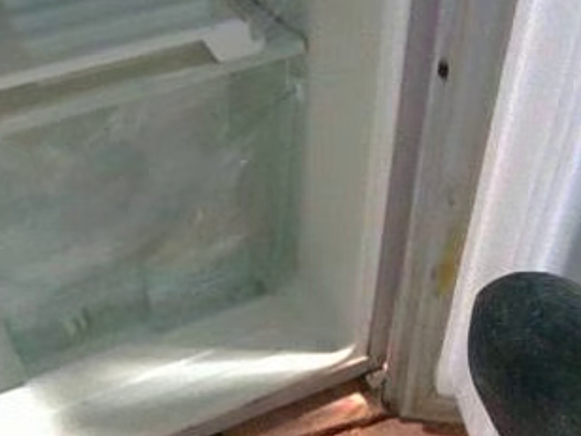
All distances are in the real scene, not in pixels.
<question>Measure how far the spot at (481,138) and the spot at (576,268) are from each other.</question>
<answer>3.2in.</answer>
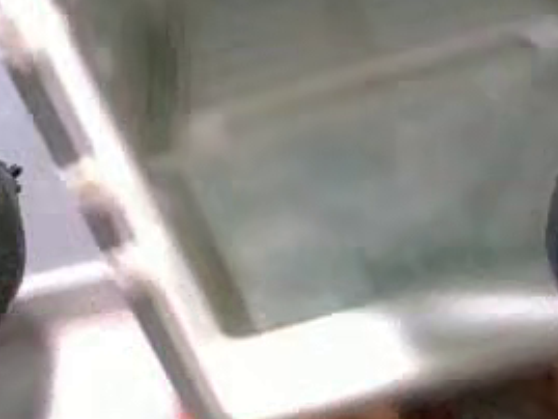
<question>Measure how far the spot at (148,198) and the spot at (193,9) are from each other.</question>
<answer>11.8in.</answer>
